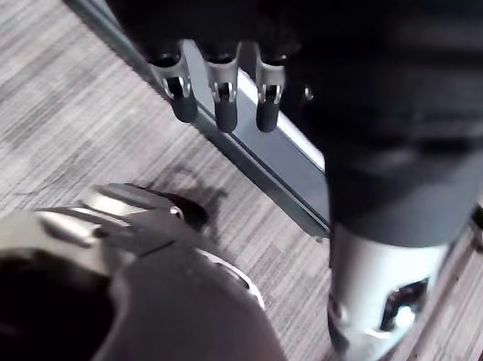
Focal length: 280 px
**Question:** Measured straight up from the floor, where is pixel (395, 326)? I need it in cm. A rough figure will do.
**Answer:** 52 cm.

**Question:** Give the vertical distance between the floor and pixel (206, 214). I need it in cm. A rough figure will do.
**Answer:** 0 cm.

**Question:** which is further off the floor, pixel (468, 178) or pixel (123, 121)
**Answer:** Pixel (468, 178).

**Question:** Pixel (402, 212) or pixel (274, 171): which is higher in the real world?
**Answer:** Pixel (402, 212).

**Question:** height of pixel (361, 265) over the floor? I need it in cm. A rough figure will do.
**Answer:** 52 cm.

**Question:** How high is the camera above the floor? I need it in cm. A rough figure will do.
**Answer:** 59 cm.

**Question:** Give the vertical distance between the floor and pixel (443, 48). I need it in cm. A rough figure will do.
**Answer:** 56 cm.

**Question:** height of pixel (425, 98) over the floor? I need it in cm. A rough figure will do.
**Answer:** 56 cm.

